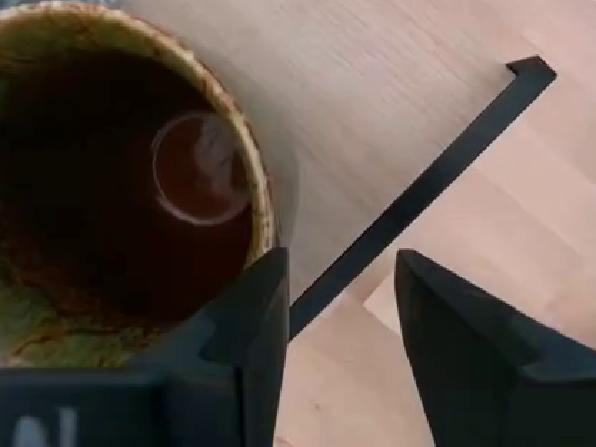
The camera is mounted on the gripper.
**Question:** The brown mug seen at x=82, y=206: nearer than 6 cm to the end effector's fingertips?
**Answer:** No.

